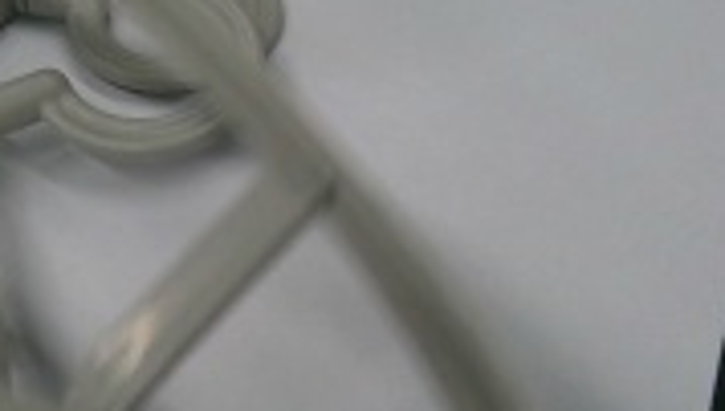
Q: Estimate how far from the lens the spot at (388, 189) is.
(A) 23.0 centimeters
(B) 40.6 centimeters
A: (A)
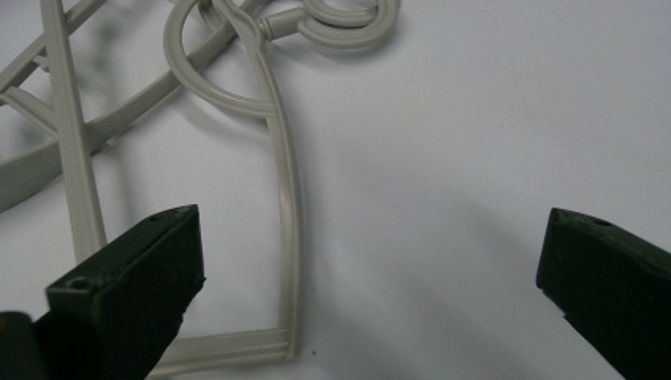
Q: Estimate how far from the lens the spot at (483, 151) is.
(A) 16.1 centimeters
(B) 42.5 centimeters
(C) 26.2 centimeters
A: (A)
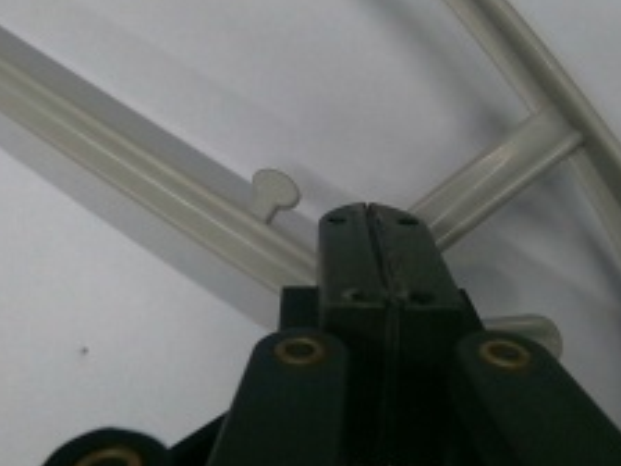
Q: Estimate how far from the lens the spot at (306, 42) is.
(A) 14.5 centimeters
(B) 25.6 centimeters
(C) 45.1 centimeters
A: (A)
